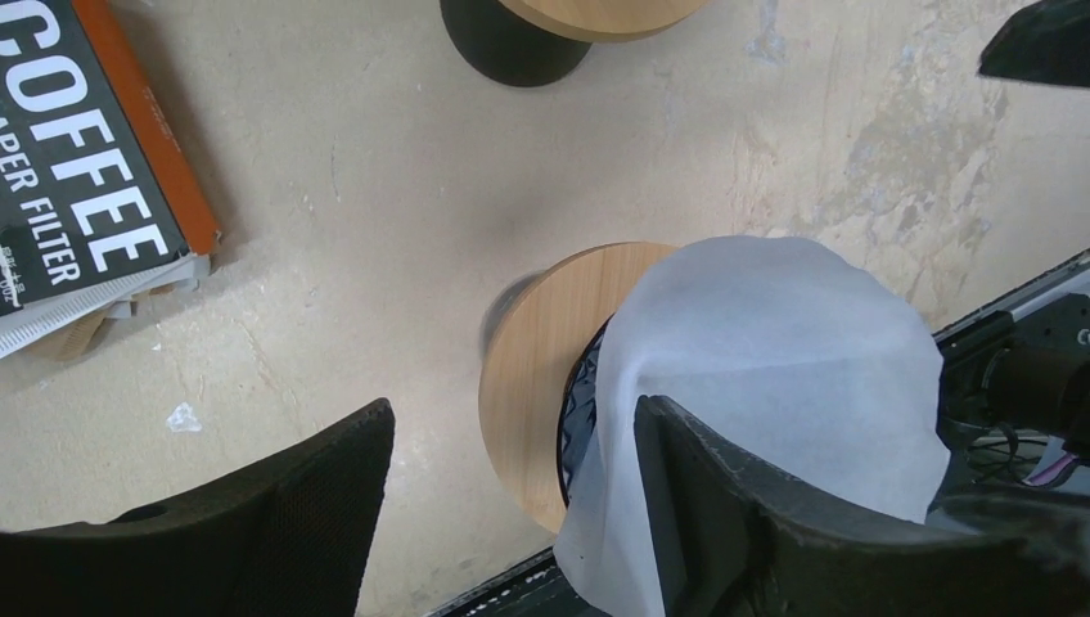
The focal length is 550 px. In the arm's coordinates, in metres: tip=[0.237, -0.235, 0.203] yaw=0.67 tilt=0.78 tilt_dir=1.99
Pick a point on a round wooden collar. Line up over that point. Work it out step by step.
Round wooden collar: at (566, 305)
Where the gripper would land: (496, 369)
Error right in the picture: about 0.024 m
Error up in the picture: about 0.023 m
Picture right, in the arm's axes = (cos(yaw), sin(yaw)) = (cos(0.67), sin(0.67)) = (0.784, 0.621)
Picture up, in the arm's axes = (-sin(yaw), cos(yaw)) = (-0.621, 0.784)
Move = error right * picture right + error up * picture up = 0.024 * (0.784, 0.621) + 0.023 * (-0.621, 0.784) = (0.005, 0.033) m
New position = tip + move = (0.237, -0.235) + (0.005, 0.033) = (0.242, -0.202) m
Length of the move = sqrt(0.005^2 + 0.033^2) = 0.033 m
Lined up already (within 0.02 m)? 0.033 >= 0.02, so no
